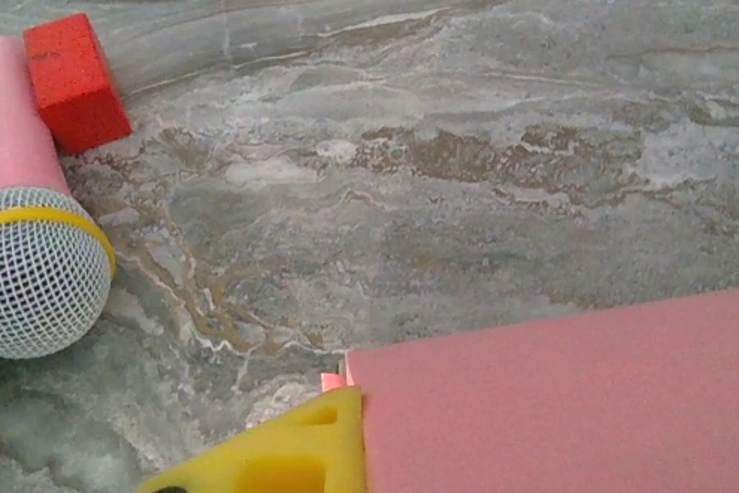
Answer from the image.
Jaw opening for the red block @ column 76, row 94? Use a full sentence.
Measured across, the red block @ column 76, row 94 comes to 31 mm.
The pink microphone @ column 23, row 266 or the red block @ column 76, row 94, which one's closer? Use a full sentence.
Of the two, the red block @ column 76, row 94 and the pink microphone @ column 23, row 266, the one nearest the camera is the pink microphone.
